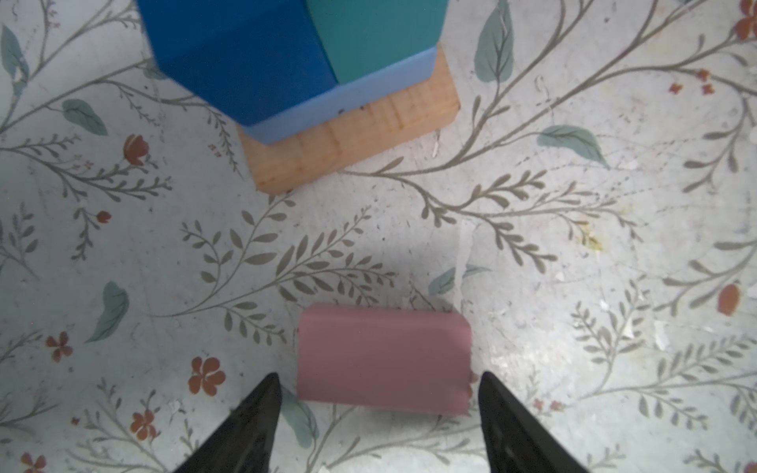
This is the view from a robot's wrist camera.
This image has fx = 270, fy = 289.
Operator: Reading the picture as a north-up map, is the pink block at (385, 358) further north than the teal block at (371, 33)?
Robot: no
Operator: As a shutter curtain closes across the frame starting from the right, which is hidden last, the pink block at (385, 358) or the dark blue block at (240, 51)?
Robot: the dark blue block
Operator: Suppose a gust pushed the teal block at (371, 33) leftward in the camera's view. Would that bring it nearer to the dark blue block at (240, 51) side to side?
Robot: yes
